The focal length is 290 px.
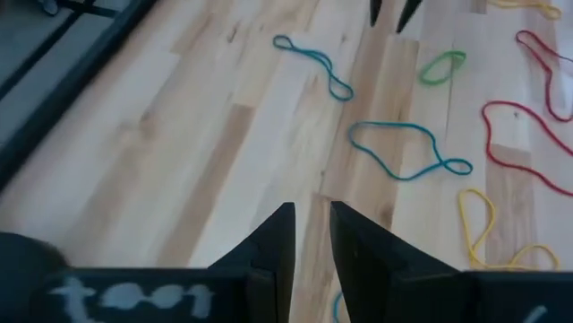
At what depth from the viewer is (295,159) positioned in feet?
1.050

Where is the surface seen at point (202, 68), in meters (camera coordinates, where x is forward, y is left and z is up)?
(0.384, 0.113, 0.127)

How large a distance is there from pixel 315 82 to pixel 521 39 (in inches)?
11.66

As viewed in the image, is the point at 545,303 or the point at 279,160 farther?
the point at 279,160

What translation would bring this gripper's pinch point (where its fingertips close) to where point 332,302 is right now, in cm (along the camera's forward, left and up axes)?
(14.5, -2.9, -10.3)

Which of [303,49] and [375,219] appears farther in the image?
[303,49]

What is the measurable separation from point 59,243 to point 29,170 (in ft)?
0.336

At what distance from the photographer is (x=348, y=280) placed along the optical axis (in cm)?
8.4

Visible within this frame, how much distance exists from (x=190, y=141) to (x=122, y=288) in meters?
0.315

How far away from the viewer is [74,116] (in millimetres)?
354

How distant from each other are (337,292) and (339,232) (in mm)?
195

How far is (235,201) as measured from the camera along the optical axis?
300 millimetres

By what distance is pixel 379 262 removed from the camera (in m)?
0.064

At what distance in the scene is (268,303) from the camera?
0.040 m

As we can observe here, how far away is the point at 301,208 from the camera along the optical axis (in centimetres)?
29.4

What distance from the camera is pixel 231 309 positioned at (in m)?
0.036

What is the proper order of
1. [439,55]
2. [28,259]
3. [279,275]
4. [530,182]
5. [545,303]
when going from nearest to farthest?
[545,303], [279,275], [28,259], [530,182], [439,55]

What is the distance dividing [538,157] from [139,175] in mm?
437

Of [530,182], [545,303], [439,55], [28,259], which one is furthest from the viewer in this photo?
[439,55]

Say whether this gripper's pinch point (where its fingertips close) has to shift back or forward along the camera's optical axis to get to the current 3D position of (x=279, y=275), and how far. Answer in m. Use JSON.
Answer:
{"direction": "back", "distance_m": 0.050}

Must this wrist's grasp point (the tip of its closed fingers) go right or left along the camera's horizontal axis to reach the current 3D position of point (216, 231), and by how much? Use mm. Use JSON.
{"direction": "left", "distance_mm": 81}

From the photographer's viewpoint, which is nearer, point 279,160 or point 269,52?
point 279,160

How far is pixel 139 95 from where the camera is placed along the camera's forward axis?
1.201ft

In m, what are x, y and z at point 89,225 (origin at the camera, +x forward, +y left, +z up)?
(0.291, 0.201, -0.062)

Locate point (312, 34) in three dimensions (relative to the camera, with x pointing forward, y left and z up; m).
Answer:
(0.409, -0.034, 0.183)

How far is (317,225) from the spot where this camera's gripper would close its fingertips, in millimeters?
183

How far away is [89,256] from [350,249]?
0.964ft
